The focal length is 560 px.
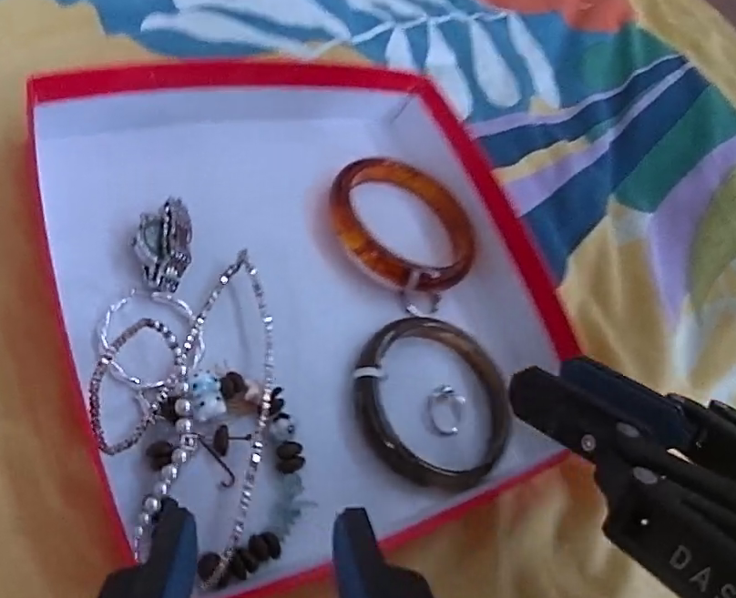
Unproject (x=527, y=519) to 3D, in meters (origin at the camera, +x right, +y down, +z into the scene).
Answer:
(0.074, 0.094, 0.227)

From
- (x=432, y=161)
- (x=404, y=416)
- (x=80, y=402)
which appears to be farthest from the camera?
(x=432, y=161)

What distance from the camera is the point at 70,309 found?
18.0 cm

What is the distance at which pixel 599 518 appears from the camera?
238 mm

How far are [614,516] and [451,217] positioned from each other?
0.193 metres

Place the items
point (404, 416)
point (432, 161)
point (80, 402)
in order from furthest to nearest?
point (432, 161) > point (404, 416) > point (80, 402)

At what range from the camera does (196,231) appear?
0.221 meters

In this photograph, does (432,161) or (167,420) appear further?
(432,161)

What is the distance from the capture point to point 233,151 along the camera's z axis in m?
0.249

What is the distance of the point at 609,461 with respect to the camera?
142mm

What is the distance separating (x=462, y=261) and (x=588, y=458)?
13.2 cm

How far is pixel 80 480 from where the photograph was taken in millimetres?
155

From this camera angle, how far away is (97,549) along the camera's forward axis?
5.78 inches

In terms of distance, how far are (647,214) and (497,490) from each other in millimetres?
297

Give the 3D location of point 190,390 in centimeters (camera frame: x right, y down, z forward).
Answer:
(-6.1, 3.1, 18.5)

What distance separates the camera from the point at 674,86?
0.426m

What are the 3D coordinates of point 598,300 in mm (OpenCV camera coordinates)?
(140, -3, 320)

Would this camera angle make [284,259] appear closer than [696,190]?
Yes

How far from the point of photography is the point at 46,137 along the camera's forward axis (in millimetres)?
204

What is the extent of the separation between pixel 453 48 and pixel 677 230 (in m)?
0.218

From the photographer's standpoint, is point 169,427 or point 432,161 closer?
point 169,427

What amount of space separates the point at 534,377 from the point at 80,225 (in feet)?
0.582

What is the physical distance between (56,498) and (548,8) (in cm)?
54.3
